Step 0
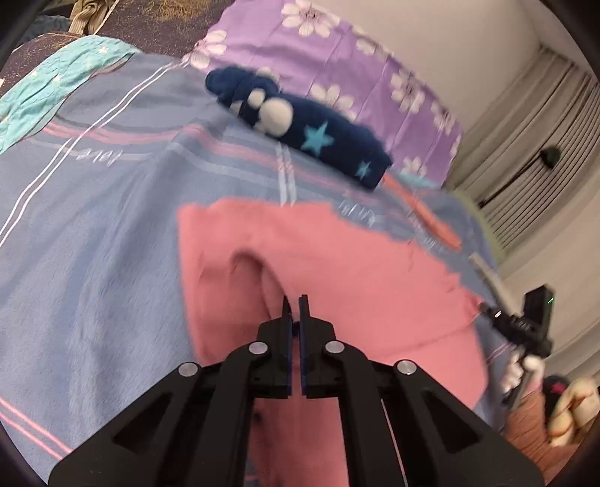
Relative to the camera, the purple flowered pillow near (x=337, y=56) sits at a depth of 0.705 meters.
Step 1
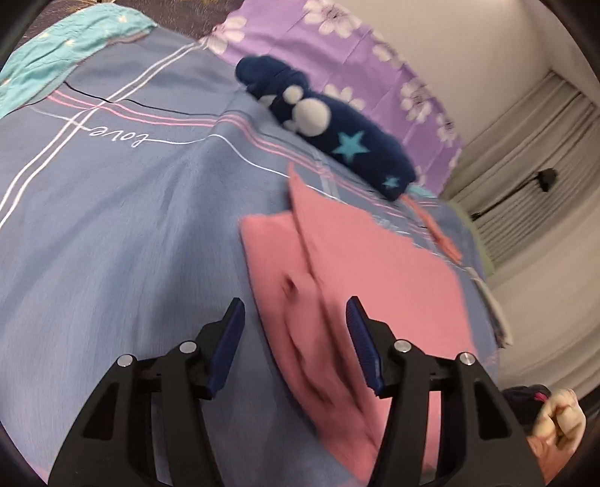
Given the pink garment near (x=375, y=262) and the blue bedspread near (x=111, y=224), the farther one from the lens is the pink garment.
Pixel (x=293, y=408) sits 0.104 meters from the camera.
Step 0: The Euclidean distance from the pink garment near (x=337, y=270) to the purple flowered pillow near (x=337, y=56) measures 0.952 meters.
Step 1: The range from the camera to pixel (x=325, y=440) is 0.095 meters.
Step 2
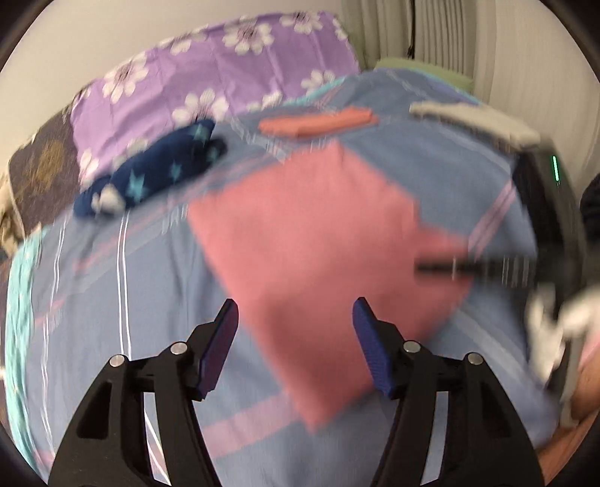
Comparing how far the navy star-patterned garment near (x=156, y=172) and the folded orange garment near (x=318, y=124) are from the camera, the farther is the folded orange garment.
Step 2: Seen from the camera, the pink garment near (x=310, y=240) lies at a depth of 0.230 meters.
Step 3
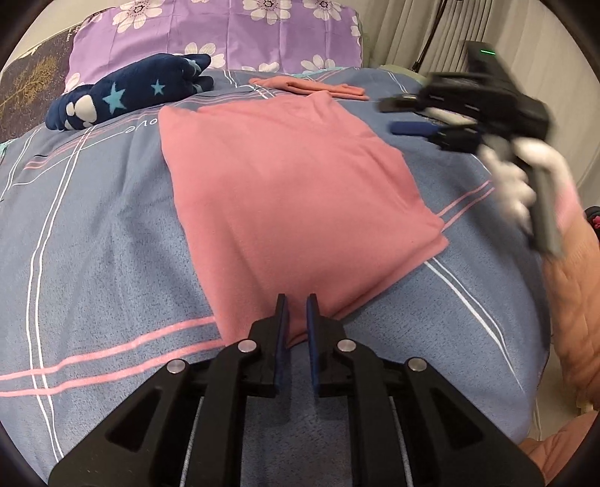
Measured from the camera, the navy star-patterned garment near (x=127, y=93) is 0.237 meters away.
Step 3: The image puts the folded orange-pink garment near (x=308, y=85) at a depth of 0.347 meters.
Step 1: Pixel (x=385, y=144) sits 0.331 meters from the camera.
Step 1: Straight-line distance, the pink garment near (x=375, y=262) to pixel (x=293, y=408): 0.161 meters.
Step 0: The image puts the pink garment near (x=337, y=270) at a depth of 0.202 meters.
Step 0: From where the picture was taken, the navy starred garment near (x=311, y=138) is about 0.345 meters away.
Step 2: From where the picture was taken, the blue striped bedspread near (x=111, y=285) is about 0.236 meters away.
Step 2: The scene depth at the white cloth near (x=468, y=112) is 0.331 meters.
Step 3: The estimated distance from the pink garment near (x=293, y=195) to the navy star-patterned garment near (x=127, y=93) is 0.359 meters.
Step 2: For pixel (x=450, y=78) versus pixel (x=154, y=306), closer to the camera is pixel (x=154, y=306).
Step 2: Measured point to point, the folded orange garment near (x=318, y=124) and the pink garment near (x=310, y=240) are 0.277 meters apart.
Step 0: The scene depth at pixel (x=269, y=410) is 0.103 meters.
